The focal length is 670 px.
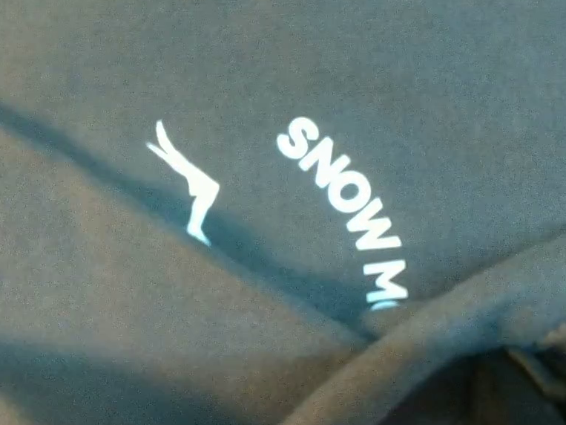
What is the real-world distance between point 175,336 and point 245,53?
0.213 ft

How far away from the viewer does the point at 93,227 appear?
153 millimetres

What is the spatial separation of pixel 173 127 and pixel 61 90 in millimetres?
29

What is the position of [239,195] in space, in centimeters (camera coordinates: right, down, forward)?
(-1.0, -0.4, 14.8)

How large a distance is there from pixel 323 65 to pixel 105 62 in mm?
50

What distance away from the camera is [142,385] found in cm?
14.9

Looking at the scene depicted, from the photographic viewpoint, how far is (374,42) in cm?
14.6

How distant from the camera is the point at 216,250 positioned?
0.15 metres

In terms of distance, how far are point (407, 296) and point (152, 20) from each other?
3.32 inches

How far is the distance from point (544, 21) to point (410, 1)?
0.03m

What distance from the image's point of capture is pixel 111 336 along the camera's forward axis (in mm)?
150

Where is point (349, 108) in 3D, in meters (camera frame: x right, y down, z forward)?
(0.014, -0.022, 0.146)

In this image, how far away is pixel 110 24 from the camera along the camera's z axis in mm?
156

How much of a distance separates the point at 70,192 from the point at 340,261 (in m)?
0.06

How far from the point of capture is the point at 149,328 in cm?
14.9

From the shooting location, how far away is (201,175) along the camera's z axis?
0.15 m

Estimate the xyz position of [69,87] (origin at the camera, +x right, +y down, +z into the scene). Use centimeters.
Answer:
(-5.0, -2.9, 15.7)

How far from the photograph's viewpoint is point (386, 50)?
0.477 feet
